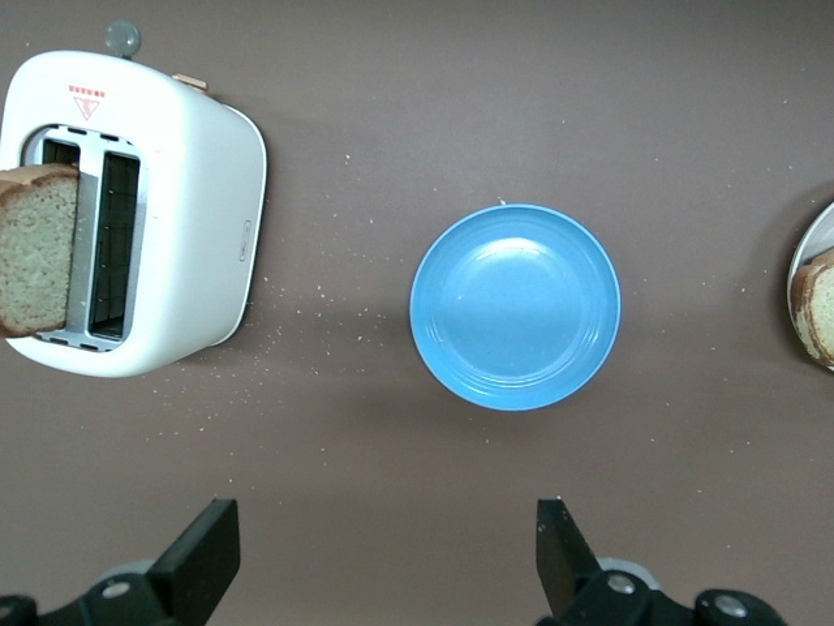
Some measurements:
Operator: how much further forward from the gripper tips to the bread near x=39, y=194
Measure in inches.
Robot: Around 6.1 inches forward.
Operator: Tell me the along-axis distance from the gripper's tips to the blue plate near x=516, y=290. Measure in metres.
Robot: 0.337 metres in the pointing direction.
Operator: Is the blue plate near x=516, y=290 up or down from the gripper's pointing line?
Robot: It's up.
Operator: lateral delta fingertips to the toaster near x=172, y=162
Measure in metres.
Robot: Close to 0.156 metres left.
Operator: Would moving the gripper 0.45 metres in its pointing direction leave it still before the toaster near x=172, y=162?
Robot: No
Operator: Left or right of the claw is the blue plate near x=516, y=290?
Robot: Right, judging by the image.
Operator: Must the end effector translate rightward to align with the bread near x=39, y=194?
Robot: No
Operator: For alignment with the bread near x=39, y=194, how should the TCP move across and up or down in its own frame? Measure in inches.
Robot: It's 8.8 inches left and 4.9 inches up in the gripper's frame.
